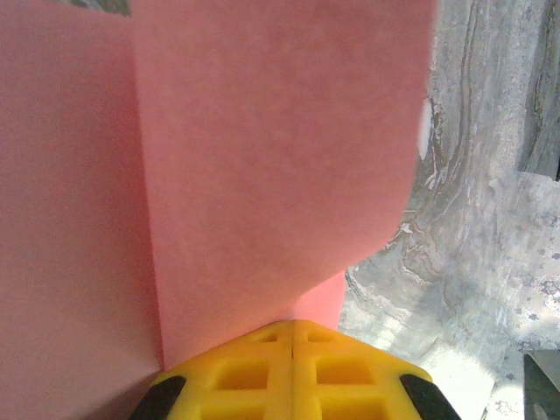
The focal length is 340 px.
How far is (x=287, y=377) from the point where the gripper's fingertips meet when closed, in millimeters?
30

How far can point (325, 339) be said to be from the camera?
7.9 cm

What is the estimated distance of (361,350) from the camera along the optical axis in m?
0.072

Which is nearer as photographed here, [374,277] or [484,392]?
[374,277]

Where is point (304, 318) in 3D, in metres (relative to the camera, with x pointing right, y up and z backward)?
(0.005, -0.029, -0.093)

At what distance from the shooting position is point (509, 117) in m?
0.191

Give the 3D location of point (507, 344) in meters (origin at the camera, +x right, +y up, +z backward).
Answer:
(0.352, -0.211, -0.536)

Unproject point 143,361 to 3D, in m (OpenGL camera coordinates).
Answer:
(-0.026, -0.028, -0.063)

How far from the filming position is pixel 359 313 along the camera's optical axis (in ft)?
0.404

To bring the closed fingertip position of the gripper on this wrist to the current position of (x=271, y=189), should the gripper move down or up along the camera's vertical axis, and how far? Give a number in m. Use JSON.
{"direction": "up", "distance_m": 0.039}

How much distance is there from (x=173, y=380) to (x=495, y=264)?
0.962ft

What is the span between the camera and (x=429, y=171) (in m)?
0.132

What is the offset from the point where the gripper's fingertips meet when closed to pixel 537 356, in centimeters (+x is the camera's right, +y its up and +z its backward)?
(8.2, -1.3, -1.8)

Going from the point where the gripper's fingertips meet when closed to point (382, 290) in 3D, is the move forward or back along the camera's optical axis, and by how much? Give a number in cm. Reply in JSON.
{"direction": "forward", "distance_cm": 3.9}

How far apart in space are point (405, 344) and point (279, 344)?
0.391ft

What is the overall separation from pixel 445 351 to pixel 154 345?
23.6 centimetres

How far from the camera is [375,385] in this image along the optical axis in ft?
0.197

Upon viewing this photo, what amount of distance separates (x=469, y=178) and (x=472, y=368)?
10.64 inches

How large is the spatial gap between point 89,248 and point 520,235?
1.252 ft

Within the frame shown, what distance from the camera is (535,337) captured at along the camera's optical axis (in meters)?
0.600

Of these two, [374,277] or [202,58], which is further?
[374,277]

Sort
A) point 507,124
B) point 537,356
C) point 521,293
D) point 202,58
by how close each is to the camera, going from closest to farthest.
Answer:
point 202,58, point 537,356, point 507,124, point 521,293

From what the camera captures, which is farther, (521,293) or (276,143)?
(521,293)

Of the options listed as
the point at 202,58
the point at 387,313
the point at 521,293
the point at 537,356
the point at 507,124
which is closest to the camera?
the point at 202,58

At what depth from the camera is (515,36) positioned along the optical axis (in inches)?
6.30

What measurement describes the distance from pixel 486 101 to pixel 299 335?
14.1 cm

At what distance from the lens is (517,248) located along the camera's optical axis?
0.338 meters
